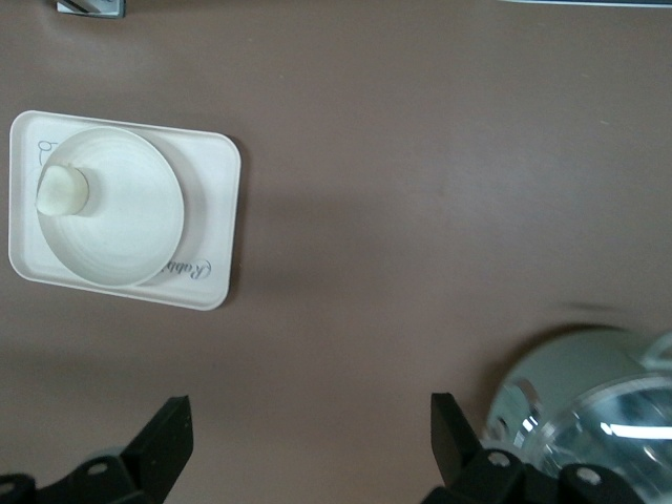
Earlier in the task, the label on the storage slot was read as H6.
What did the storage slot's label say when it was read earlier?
The storage slot's label said H6.
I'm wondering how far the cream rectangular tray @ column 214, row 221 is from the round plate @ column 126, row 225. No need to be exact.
5 inches
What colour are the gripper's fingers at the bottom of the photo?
Black
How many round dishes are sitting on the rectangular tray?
There is one round dish on the tray.
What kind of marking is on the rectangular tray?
Dark cursive-style lettering
